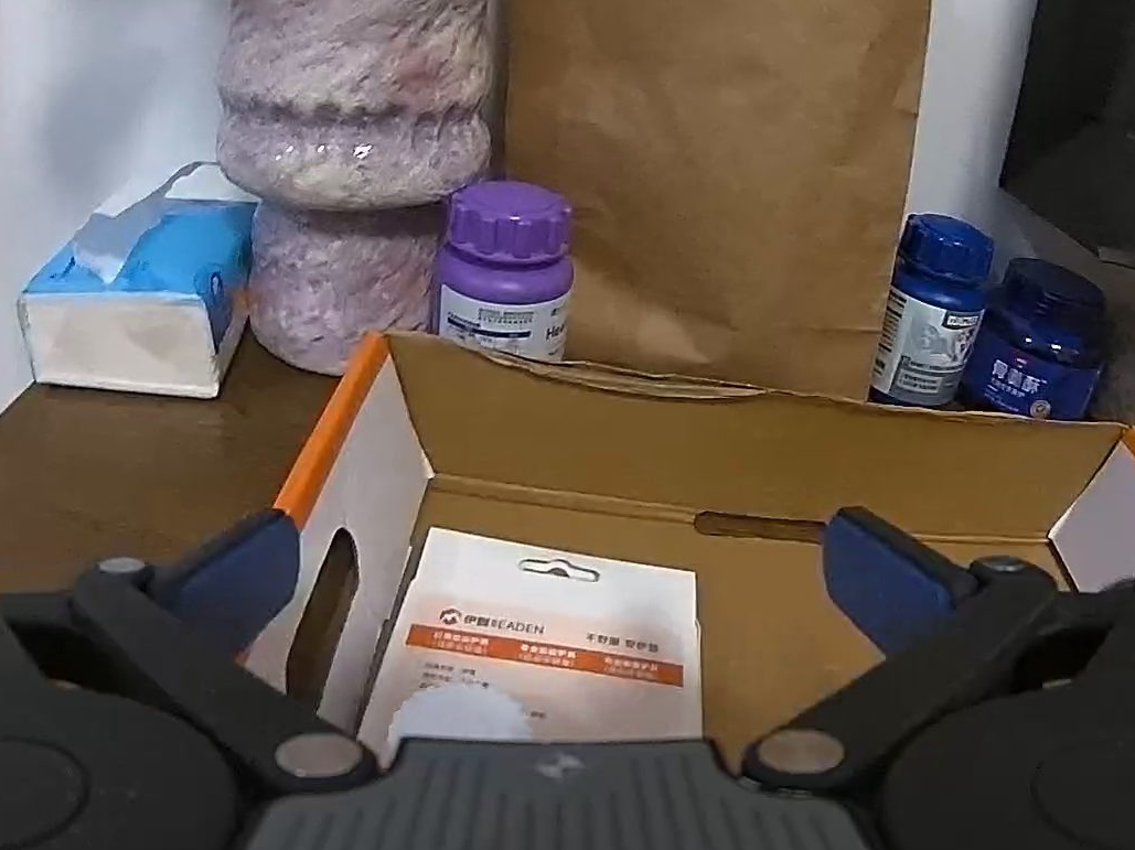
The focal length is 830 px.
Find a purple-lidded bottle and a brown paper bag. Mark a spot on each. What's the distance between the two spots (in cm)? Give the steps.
Purple-lidded bottle: at (503, 280), depth ≈ 35.0 cm
Brown paper bag: at (718, 27), depth ≈ 34.8 cm
Gap across the image ≈ 14.8 cm
Depth gap = 35.0 − 34.8 = 0.2 cm
Straight-line distance = √(gap across the image² + depth gap²) = √(14.8² + 0.2²) = 14.8 cm
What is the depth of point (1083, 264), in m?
0.43
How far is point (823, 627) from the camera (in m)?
0.28
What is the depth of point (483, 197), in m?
0.35
